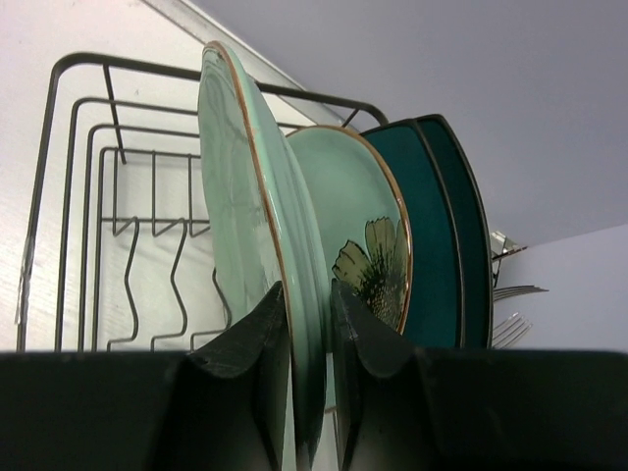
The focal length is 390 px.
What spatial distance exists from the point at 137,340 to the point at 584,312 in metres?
0.451

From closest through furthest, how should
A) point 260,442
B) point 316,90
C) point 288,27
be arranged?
point 260,442, point 288,27, point 316,90

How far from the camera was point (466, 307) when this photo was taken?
219 millimetres

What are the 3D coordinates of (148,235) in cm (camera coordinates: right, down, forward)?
(-14.1, 0.1, 33.6)

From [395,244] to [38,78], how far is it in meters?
0.337

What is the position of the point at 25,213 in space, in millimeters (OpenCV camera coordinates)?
(-225, -16, 302)

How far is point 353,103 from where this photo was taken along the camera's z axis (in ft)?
1.054

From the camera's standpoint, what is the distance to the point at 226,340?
0.087 m

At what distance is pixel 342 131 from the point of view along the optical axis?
24.5cm

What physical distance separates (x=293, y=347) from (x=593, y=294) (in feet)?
1.450

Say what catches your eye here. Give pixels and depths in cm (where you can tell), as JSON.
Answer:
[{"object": "dish rack", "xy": [88, 137], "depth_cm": 31.3}, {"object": "mint round plate", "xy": [245, 186]}]

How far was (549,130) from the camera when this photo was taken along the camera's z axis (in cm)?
37.2

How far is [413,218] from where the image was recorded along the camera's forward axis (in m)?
0.241

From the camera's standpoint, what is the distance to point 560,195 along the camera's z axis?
0.435 meters

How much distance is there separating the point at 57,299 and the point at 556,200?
0.511 m

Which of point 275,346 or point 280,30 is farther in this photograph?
point 280,30

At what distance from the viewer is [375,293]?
0.232 meters
